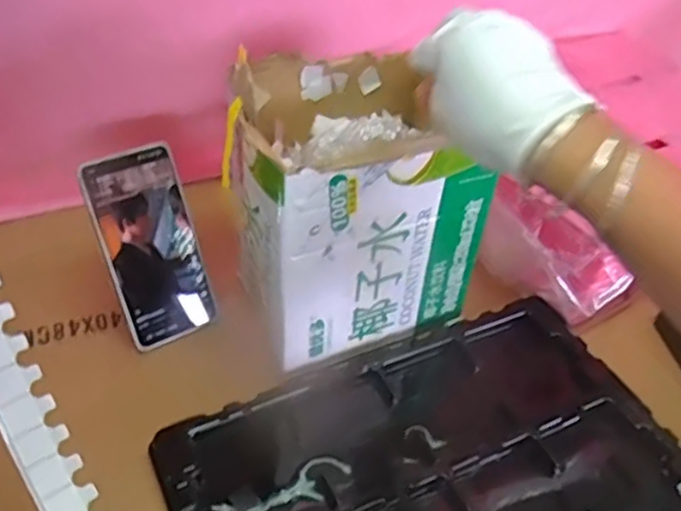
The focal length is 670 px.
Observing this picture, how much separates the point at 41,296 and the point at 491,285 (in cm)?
42.0

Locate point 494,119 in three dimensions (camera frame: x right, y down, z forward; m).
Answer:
(0.085, -0.075, 0.366)

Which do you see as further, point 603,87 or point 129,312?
point 603,87

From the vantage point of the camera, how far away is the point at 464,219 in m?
0.531

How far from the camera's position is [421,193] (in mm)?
489

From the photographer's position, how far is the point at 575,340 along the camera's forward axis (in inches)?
23.27

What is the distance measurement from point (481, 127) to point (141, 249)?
313 millimetres

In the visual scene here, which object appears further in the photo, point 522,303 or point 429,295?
point 522,303

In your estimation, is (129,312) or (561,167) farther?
(129,312)

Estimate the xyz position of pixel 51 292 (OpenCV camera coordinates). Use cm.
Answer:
(-25.8, 3.3, 59.4)

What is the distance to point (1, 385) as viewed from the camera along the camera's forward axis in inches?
14.78

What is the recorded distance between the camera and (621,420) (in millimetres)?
538

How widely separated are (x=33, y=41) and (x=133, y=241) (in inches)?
11.73

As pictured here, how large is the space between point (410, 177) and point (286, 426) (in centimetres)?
33.9

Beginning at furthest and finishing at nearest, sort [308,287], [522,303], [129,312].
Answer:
1. [522,303]
2. [129,312]
3. [308,287]

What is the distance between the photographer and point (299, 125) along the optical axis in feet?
1.833

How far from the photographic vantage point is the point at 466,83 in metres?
0.376

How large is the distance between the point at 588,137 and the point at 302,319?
0.835 ft

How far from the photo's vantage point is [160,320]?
1.878 ft

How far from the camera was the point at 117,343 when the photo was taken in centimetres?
57.7

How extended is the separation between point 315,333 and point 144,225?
0.554 feet

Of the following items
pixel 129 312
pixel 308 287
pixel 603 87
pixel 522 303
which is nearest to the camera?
pixel 308 287

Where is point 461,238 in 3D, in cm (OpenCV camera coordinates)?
(9.8, -1.4, 54.4)
